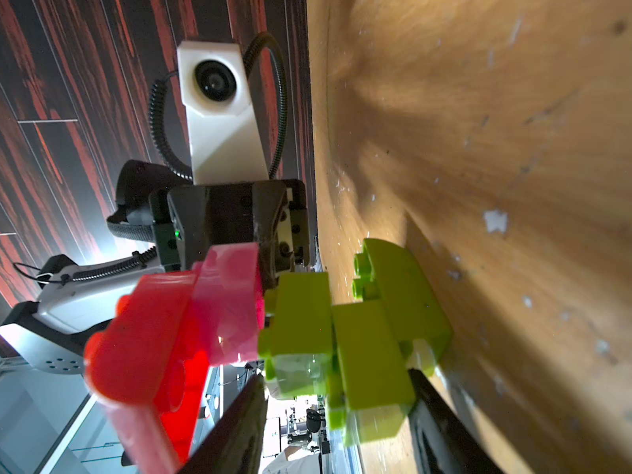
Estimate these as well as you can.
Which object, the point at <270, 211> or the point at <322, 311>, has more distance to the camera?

the point at <270, 211>

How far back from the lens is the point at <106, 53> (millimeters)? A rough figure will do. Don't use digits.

five hundred seventy-six millimetres

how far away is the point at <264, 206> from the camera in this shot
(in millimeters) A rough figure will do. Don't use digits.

one hundred forty-nine millimetres

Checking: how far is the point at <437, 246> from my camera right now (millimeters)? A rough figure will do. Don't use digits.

eighty-six millimetres

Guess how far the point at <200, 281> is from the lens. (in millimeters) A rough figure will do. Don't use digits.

ninety-two millimetres

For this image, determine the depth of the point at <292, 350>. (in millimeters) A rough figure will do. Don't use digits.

seventy-seven millimetres

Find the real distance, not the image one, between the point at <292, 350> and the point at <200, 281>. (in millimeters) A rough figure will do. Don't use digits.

thirty-nine millimetres

